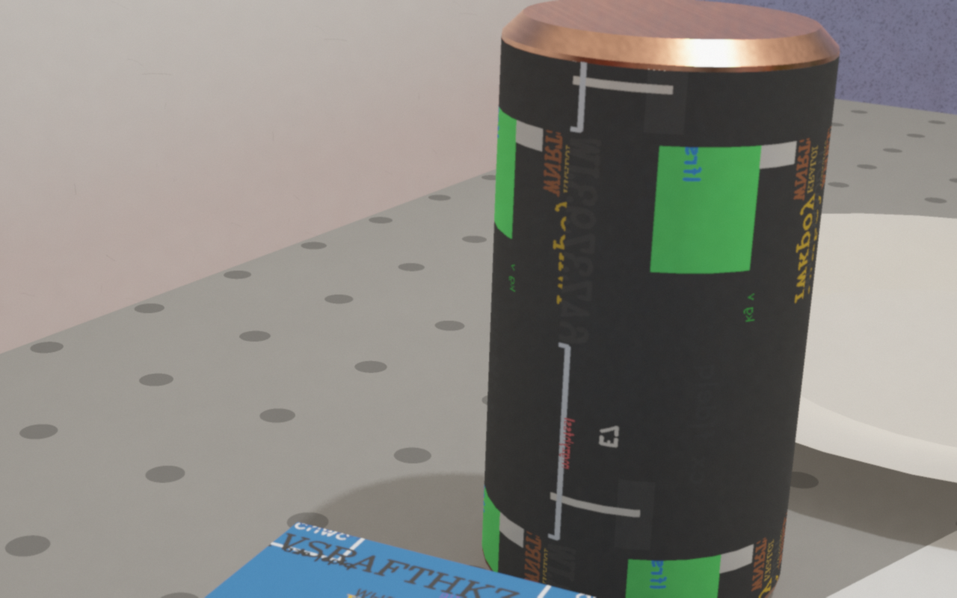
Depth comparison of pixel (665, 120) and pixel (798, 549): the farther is pixel (798, 549).
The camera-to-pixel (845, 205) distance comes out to 0.63 m.
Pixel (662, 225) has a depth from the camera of 0.26 m.
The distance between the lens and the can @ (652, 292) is 0.27 m.
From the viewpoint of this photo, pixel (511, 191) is 0.28 m away.
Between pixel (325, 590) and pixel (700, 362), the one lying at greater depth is pixel (700, 362).
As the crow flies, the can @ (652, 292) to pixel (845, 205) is 0.38 m.
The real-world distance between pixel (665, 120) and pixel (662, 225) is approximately 0.02 m.
